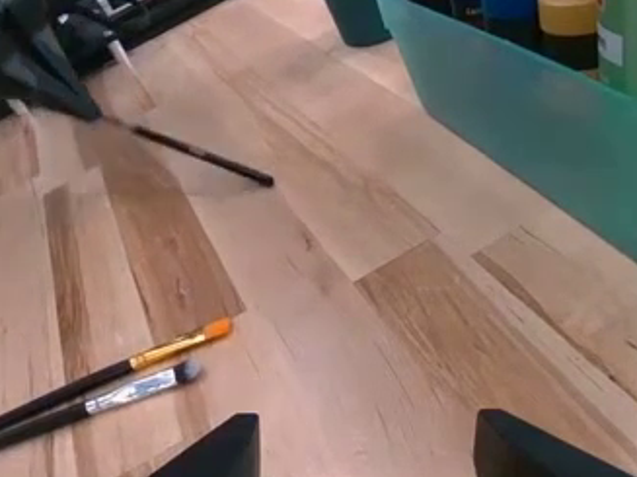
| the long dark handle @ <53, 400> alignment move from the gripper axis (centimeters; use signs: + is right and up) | [-13, -7] |
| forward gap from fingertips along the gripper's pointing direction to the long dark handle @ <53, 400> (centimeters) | 15 |
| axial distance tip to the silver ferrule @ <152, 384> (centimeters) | 14 |
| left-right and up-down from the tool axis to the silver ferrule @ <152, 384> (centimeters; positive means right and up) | [-8, -6] |
